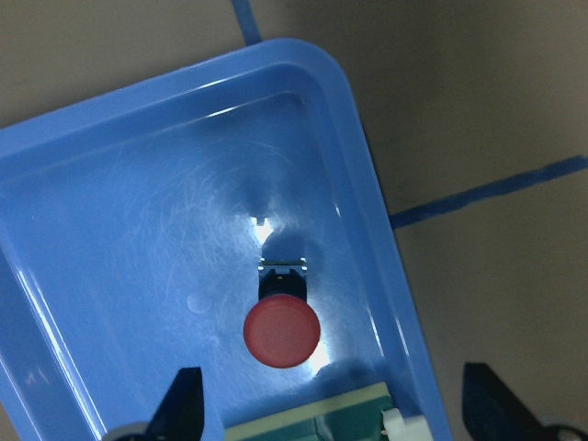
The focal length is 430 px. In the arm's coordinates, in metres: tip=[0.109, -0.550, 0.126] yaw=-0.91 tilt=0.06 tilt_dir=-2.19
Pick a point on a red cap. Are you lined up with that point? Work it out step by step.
Red cap: at (282, 328)
Where the gripper would land: (320, 318)
Gap right in the image ≈ -0.019 m
Gap up in the image ≈ -0.004 m
Image right, in the arm's axes = (cos(yaw), sin(yaw)) = (cos(-0.91), sin(-0.91)) = (0.614, -0.790)
Image up, in the arm's axes = (-sin(yaw), cos(yaw)) = (0.790, 0.614)
Move = gap right × image right + gap up × image up = -0.019 × (0.614, -0.790) + (-0.004) × (0.790, 0.614) = (-0.015, 0.013) m
Target = tip + move = (0.109, -0.550) + (-0.015, 0.013) = (0.094, -0.537) m
Distance to move = √((-0.015)² + 0.013²) = 0.01985 m
Lined up (within 0.02 m)? 0.01985 < 0.02, so yes
